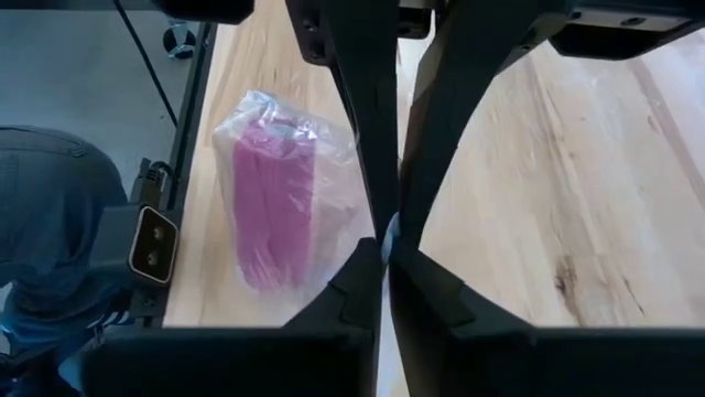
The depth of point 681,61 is 13.7 in.
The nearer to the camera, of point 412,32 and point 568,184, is point 412,32.
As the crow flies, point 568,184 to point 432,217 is 4.6 in.
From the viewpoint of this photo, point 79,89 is 51.1 in away.
